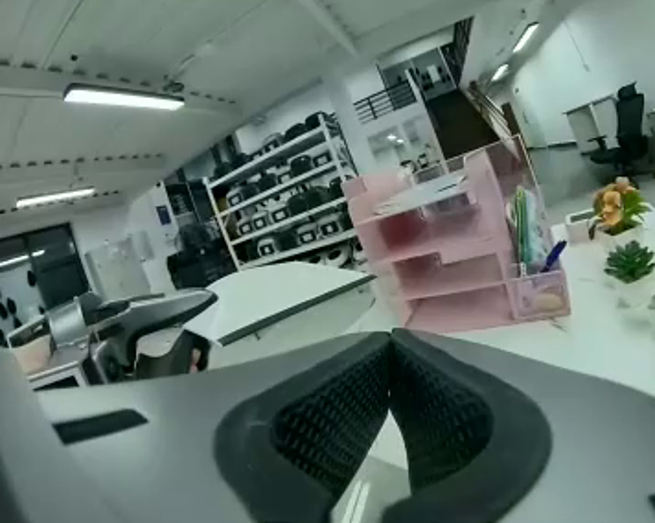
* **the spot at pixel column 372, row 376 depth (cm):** 10
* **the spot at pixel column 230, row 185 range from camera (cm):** 396
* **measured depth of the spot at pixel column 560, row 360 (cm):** 28
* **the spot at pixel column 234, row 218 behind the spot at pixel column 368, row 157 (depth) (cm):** 86
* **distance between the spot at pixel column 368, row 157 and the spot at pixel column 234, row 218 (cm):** 213
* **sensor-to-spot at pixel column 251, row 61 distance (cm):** 268
